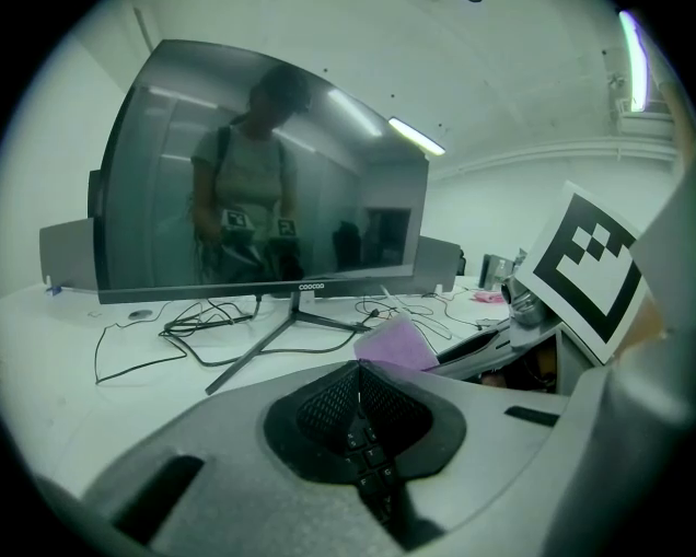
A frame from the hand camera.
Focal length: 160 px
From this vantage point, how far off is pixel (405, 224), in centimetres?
It's roughly 37.7 centimetres from the lens.
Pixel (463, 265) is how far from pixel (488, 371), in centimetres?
Just about 322.5 centimetres.
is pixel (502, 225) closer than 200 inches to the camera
Yep.
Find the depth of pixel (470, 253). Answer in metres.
Approximately 2.662 metres.
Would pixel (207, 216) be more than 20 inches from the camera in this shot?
Nope.
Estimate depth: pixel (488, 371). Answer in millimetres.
Roughly 72 millimetres from the viewpoint.
